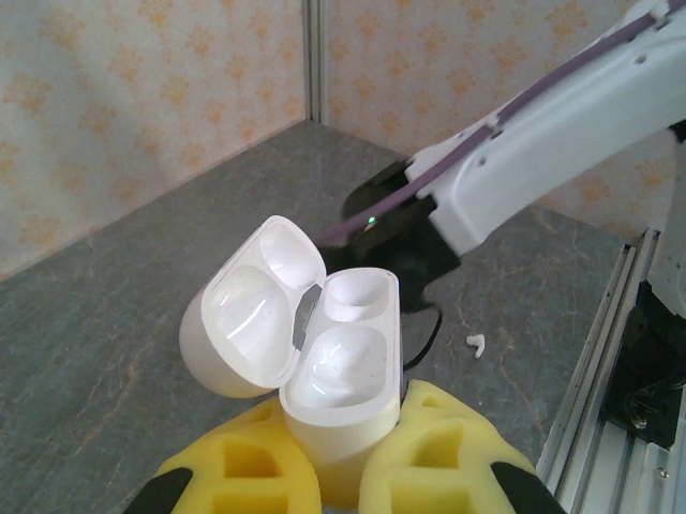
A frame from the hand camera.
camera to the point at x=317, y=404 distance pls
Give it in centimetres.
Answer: 7.3 cm
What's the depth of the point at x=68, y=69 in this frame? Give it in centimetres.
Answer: 57.2 cm
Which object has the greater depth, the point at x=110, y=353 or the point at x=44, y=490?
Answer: The point at x=110, y=353
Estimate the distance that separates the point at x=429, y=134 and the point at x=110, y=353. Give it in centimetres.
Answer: 70.6 cm
